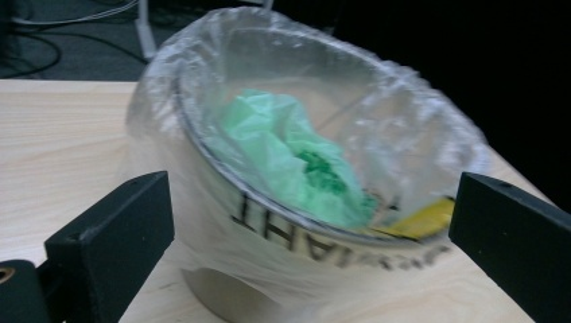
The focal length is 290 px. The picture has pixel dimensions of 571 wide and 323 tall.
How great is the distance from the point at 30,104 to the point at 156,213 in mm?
316

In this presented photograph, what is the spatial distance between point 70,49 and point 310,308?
1.782 m

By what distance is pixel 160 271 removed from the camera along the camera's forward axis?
8.83 inches

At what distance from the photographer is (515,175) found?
19.89 inches

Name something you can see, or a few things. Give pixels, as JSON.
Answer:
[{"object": "yellow scrap", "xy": [420, 222]}, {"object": "clear plastic liner", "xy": [410, 121]}]

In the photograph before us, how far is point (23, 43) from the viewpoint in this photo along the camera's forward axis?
4.529 ft

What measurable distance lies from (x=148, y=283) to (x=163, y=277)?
0.011 meters

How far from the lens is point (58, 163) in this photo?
0.849 feet

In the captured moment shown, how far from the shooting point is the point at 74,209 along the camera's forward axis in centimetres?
23.6

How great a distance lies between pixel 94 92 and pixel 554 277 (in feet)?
1.304

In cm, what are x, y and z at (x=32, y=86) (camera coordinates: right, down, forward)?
(-26.9, -8.0, 30.8)

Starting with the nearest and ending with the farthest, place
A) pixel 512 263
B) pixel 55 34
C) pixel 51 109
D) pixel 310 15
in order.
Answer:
pixel 512 263
pixel 51 109
pixel 55 34
pixel 310 15

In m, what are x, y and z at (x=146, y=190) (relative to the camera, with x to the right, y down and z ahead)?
(-0.036, 0.007, 0.075)

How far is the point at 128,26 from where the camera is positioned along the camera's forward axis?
1.749 m

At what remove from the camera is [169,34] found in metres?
1.806

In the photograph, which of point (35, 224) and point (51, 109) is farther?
point (51, 109)

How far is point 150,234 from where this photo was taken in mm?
77

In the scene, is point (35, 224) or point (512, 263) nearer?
point (512, 263)
